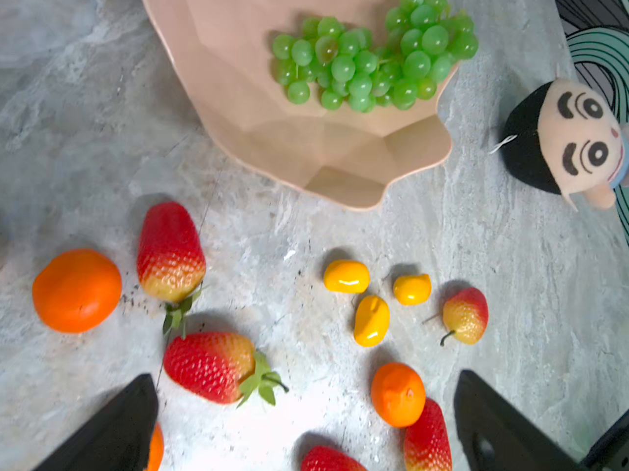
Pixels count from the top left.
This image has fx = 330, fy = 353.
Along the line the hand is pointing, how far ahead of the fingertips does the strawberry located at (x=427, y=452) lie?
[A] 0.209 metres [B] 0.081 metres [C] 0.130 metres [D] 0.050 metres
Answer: [B]
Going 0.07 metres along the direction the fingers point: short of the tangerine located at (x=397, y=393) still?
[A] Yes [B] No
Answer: [A]
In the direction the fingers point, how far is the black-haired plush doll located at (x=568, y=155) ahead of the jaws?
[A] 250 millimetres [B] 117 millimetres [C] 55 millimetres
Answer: [A]
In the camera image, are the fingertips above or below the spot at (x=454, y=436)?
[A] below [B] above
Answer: [B]
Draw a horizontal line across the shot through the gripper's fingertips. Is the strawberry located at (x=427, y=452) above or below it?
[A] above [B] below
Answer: [B]
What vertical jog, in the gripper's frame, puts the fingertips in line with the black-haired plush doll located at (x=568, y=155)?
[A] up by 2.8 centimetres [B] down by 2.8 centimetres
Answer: [B]
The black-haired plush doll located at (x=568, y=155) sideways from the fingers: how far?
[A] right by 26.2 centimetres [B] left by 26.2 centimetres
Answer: [A]
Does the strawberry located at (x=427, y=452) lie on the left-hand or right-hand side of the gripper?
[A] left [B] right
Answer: [B]
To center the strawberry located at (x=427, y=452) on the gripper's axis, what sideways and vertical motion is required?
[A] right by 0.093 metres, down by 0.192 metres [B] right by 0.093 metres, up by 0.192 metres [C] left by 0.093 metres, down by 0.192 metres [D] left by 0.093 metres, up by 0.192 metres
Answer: [A]
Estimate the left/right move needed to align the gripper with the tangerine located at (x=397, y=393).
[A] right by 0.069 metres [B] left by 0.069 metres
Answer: [A]
